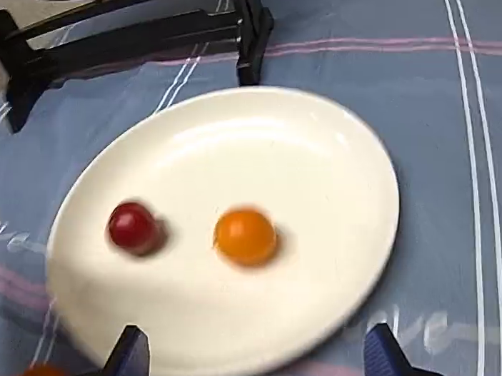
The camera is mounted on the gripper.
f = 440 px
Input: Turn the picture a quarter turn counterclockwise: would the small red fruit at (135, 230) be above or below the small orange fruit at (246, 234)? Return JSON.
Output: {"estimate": "below"}
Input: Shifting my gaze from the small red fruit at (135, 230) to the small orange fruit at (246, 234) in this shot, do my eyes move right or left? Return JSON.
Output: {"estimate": "right"}
